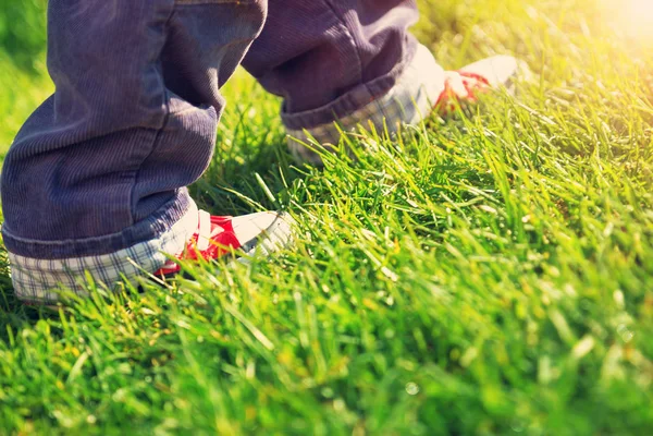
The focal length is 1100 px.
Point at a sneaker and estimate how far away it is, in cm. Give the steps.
Location: (233, 238)
Edge pixels: (155, 273), (293, 222)
Size in pixels = sqrt((293 - 155)^2 + (273 - 222)^2) = 147 px
Actual size: about 8.3 cm
Depth = focal length * actual size / size in pixels = 1100 * 8.3 / 147 = 62.1 cm
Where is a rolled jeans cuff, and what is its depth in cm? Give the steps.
Location: (100, 266)
Edge pixels: (15, 288), (196, 229)
Size in pixels = sqrt((196 - 15)^2 + (288 - 229)^2) = 190 px
Actual size: about 10.3 cm
Depth = focal length * actual size / size in pixels = 1100 * 10.3 / 190 = 59.6 cm
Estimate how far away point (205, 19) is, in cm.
59.0
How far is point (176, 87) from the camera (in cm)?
60.3
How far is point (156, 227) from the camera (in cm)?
60.2
